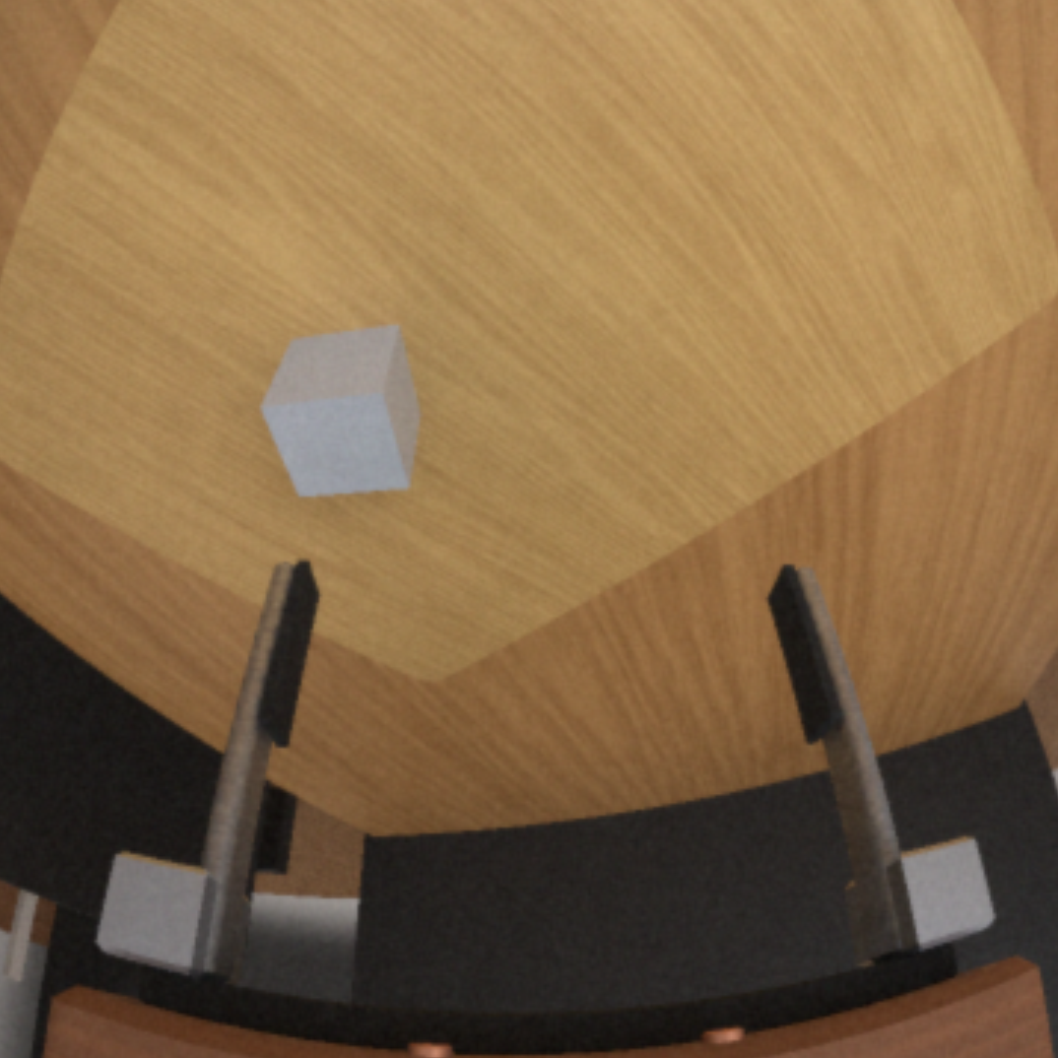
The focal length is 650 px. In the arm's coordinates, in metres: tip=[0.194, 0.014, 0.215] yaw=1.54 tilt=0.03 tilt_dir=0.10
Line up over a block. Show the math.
Block: pixel (344, 412)
Where the gripper would land: (531, 288)
Error right in the picture ≈ -0.056 m
Error up in the picture ≈ -0.021 m
Picture right, in the arm's axes = (cos(yaw), sin(yaw)) = (cos(1.54), sin(1.54)) = (0.031, 1.000)
Picture up, in the arm's axes = (-sin(yaw), cos(yaw)) = (-1.000, 0.031)
Move = error right × picture right + error up × picture up = -0.056 × (0.031, 1.000) + (-0.021) × (-1.000, 0.031) = (0.019, -0.057) m
Goal = tip + move = (0.194, 0.014) + (0.019, -0.057) = (0.213, -0.043) m
Distance to move = √(0.019² + (-0.057)²) = 0.060 m
Already lined up (within 0.02 m)? 0.060 ≥ 0.02, so no
